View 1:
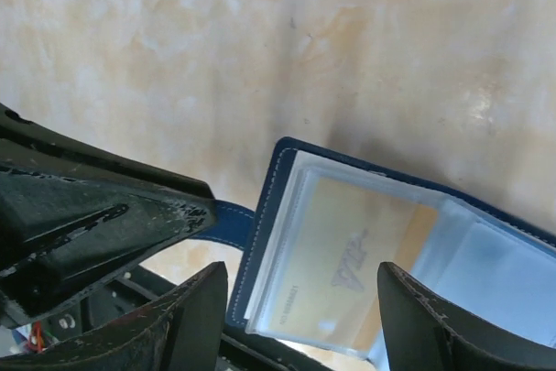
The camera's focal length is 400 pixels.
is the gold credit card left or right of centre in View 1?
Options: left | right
right
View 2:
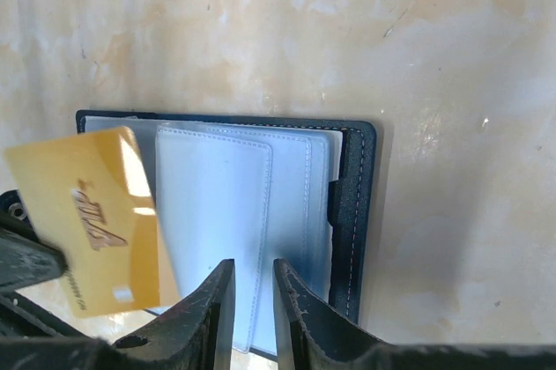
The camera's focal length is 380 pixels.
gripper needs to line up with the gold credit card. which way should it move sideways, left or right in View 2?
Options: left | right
left
